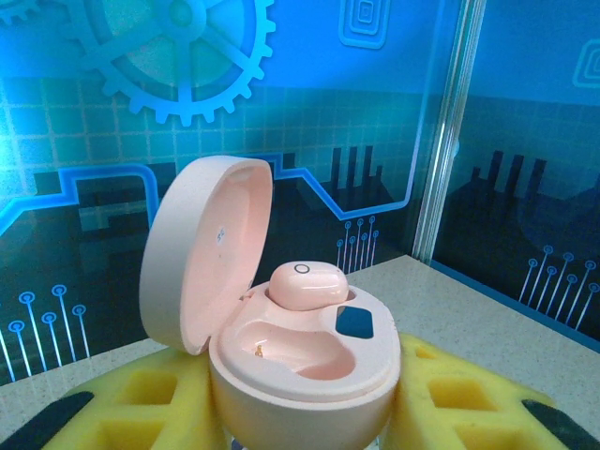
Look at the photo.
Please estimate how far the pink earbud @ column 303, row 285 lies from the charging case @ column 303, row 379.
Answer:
0.029 meters
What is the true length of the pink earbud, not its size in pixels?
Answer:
0.020 meters
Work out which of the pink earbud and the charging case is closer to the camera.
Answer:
the charging case
